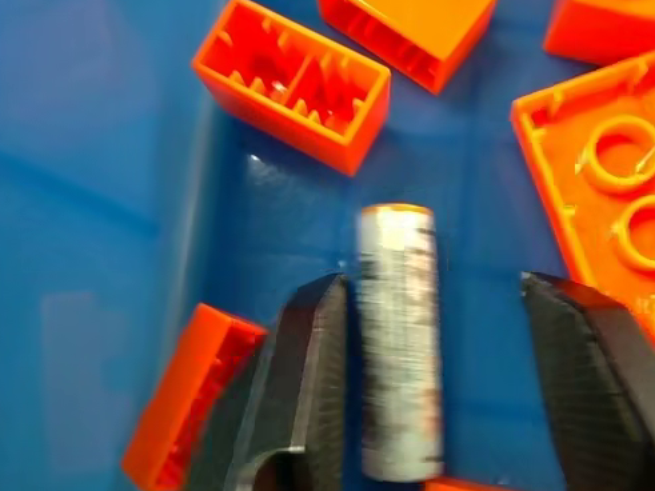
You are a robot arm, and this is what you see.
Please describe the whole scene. A gripper's two dark fingers reach down into a blue container, one on either side of a pale cylinder with an orange end. Several orange-red toy bricks lie around it, some showing their hollow undersides.
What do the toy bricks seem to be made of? Hard, shiny plastic.
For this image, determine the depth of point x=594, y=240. 9.8 cm
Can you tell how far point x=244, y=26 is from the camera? 10.2 cm
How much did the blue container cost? The photo can't show its price.
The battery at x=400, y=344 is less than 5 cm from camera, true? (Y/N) N
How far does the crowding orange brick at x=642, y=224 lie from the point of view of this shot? 9.7 cm
